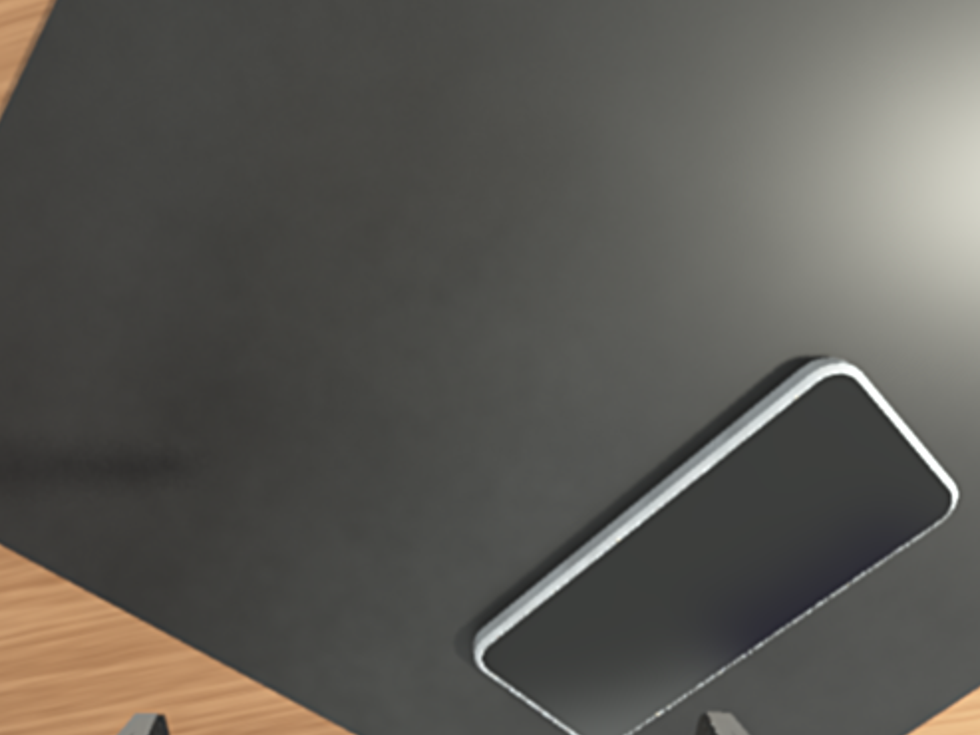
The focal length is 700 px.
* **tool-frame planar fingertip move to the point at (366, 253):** Left by 1.7 centimeters, then up by 6.0 centimeters
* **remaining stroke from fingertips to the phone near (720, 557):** 9.5 centimeters
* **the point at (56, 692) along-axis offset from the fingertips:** 10.2 centimeters
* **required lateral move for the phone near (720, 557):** Right
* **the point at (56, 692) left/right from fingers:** Left by 13.5 centimeters
